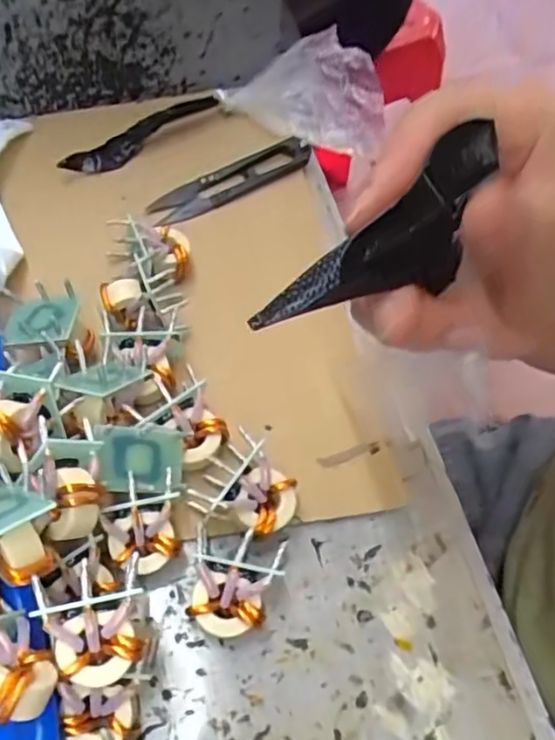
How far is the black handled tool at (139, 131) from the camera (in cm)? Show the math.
Edge pixels: (74, 171), (218, 99)
Actual size across the view ≈ 10.0 cm
Size in pixels = √((218 − 74)² + (171 − 99)²) = 161 px
Focal length ≈ 620 px
Distance = focal length × actual size ÷ size in pixels = 620 × 10.0 ÷ 161 = 38.5 cm
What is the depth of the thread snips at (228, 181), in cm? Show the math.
Edge pixels: (149, 216), (309, 145)
Actual size across the view ≈ 10.2 cm
Size in pixels = √((309 − 149)² + (216 − 145)²) = 175 px
Distance = focal length × actual size ÷ size in pixels = 620 × 10.2 ÷ 175 = 36.1 cm
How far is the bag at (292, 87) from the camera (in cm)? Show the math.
Edge pixels: (215, 91), (382, 91)
Actual size across the view ≈ 10.2 cm
Size in pixels = 382 − 215 = 167 px
Distance = focal length × actual size ÷ size in pixels = 620 × 10.2 ÷ 167 = 37.9 cm
